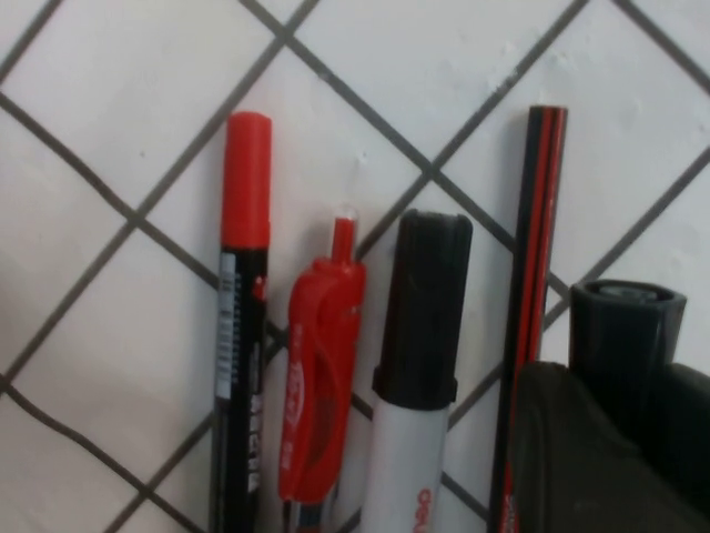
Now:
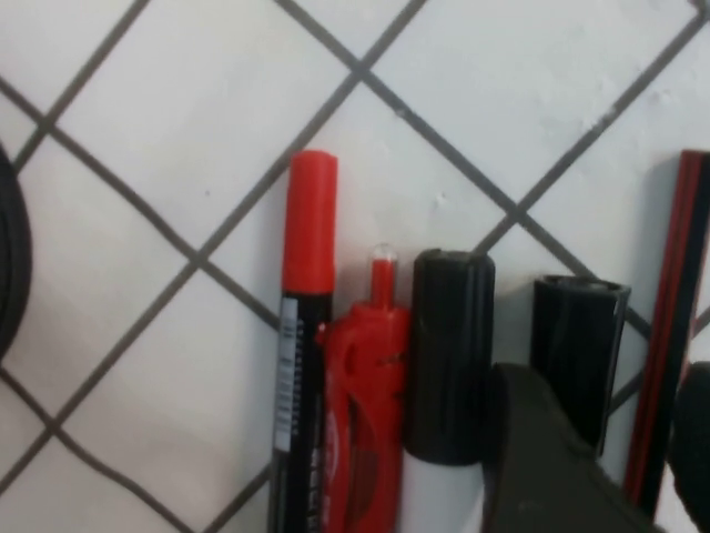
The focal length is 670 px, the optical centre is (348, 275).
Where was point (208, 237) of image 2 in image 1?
[144, 196]
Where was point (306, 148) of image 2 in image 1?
[238, 109]
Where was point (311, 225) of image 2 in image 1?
[241, 182]
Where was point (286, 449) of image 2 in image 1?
[227, 397]
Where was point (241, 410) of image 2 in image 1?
[182, 362]
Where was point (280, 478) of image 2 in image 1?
[221, 424]
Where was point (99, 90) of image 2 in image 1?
[37, 59]
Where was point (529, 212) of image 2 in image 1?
[442, 170]
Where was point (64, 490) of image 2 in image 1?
[15, 444]
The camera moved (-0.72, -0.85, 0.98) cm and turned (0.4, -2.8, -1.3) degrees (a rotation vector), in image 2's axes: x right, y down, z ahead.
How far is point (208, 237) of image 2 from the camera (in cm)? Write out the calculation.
Match in image 1: (144, 196)
Lens distortion: small
Corrected for the turn = (144, 196) rotated by (-0.4, 2.8, 1.3) degrees = (181, 198)
Disparity in y = 198 − 237 = -39 px
Pixels from centre = 198 − 275 = -77 px
Depth = (focal length × move down − pixels from centre × move ahead) / disparity = (670 × (-0.85) − (-77) × 0.98) / (-39) = (-569.5 − (-75.46)) / (-39) = -494.04 / (-39) = 12.7 cm
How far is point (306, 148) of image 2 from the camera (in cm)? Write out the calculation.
Match in image 1: (238, 109)
Lens distortion: small
Corrected for the turn = (238, 109) rotated by (-0.4, 2.8, 1.3) degrees = (275, 113)
Disparity in y = 113 − 148 = -35 px
Pixels from centre = 113 − 275 = -162 px
Depth = (focal length × move down − pixels from centre × move ahead) / disparity = (670 × (-0.85) − (-162) × 0.98) / (-35) = (-569.5 − (-158.76)) / (-35) = -410.74 / (-35) = 11.7 cm
